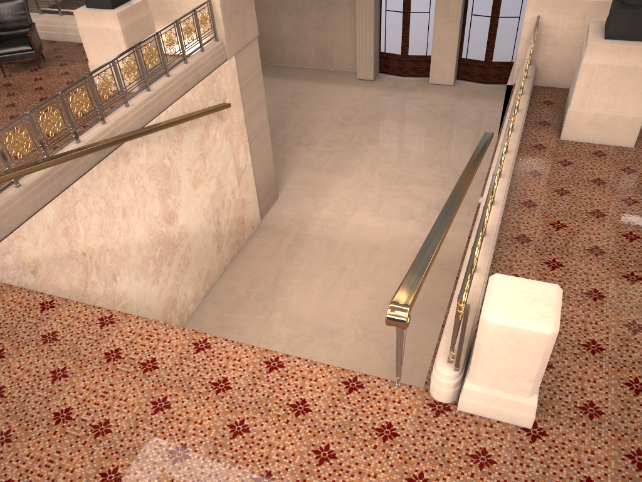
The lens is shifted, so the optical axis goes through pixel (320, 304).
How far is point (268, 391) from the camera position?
142 inches

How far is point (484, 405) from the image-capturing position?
3.31 m

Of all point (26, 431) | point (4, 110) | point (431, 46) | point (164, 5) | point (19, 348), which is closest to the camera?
point (26, 431)

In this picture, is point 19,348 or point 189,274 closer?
point 19,348

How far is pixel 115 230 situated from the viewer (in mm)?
6432

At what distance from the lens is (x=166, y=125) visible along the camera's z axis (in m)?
6.61

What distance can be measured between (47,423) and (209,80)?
5.61 m

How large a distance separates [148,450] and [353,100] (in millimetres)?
12095

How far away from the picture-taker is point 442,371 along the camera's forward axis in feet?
10.9

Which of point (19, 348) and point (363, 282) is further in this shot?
point (363, 282)

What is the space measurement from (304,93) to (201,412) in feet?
40.3

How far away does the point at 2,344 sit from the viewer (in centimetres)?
407

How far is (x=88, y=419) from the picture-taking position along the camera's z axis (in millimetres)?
3537

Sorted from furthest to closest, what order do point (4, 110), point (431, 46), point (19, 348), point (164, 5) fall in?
point (431, 46)
point (164, 5)
point (4, 110)
point (19, 348)

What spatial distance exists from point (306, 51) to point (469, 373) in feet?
46.0

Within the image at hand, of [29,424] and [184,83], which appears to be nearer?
[29,424]

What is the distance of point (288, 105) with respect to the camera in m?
13.7

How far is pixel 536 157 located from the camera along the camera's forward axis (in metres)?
5.53

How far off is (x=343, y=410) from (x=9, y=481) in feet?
6.64

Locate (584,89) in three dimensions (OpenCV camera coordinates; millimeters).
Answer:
(2562, -2093, 5380)

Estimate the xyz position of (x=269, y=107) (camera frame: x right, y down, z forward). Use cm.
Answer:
(-126, -487, 1367)

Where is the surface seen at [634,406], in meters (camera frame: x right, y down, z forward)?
(1.91, 0.62, 3.38)

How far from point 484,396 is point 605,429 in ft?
2.43
